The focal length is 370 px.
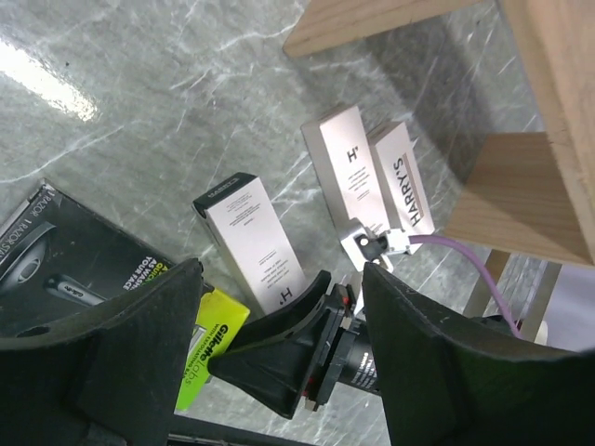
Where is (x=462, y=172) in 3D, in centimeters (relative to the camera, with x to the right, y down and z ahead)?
(27.0, -8.6, 58.8)

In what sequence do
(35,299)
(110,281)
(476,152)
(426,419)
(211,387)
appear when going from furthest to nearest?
1. (476,152)
2. (211,387)
3. (110,281)
4. (35,299)
5. (426,419)

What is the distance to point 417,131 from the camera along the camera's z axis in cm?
50.2

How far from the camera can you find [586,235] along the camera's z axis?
14.94 inches

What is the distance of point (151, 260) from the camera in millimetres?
259

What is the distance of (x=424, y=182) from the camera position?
0.532 m

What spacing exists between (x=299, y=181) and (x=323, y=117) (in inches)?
2.81

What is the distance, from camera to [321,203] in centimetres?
41.9

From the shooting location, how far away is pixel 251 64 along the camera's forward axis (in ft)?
1.107

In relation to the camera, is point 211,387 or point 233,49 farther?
point 211,387

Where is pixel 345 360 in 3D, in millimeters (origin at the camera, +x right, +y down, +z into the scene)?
(39, 107, 285)

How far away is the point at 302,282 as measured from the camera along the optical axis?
37.6cm

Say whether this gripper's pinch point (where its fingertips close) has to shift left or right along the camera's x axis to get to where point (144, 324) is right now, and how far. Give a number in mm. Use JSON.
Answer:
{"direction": "left", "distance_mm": 33}

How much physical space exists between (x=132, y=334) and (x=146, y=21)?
10.87 inches

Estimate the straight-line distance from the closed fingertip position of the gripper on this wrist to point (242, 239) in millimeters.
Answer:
180

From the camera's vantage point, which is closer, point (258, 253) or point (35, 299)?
point (35, 299)

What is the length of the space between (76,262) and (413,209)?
378 millimetres

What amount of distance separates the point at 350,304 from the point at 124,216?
19.6 centimetres

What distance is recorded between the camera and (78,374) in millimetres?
66

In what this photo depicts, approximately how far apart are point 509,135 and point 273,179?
446mm

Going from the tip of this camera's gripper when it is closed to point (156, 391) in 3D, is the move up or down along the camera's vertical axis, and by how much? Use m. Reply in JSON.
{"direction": "down", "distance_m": 0.030}

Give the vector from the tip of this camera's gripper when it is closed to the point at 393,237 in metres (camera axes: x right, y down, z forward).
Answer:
(0.082, -0.008, 0.136)

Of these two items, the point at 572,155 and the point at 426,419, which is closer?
the point at 426,419

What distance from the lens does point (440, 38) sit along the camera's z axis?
0.495 metres

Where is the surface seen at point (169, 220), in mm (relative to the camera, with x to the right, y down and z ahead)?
(-110, -4, 317)

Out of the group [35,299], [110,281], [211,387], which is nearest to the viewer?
[35,299]

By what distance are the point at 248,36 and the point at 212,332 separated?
10.41 inches
